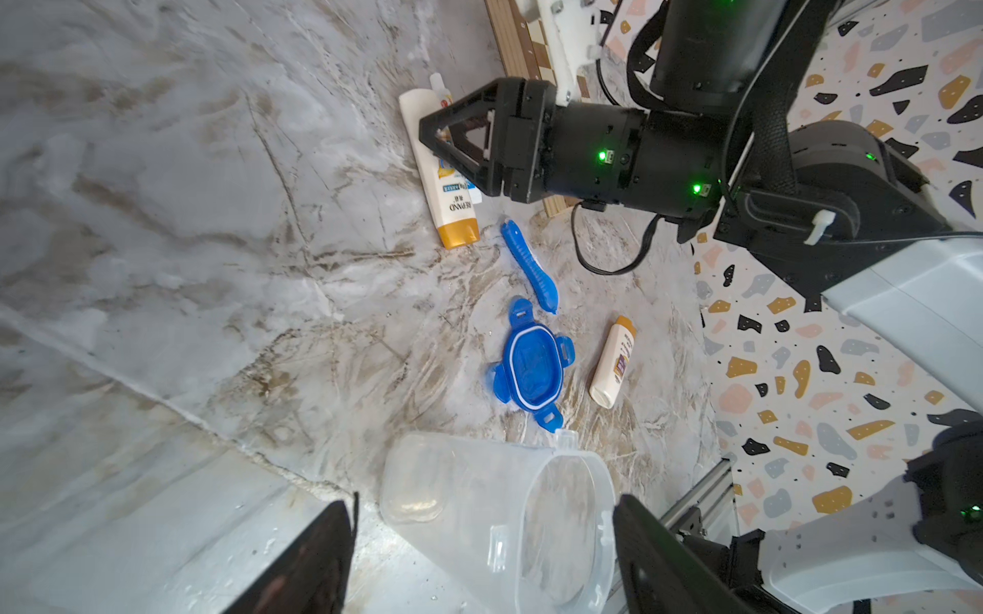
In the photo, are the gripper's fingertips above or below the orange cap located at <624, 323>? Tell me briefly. In the photo, the gripper's fingertips are below the orange cap located at <624, 323>.
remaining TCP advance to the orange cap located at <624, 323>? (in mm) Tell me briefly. Approx. 343 millimetres.
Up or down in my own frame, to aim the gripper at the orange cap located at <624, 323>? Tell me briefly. It's down in the gripper's frame.
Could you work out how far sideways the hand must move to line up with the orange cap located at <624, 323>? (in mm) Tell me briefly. Something like 185 millimetres to the right.
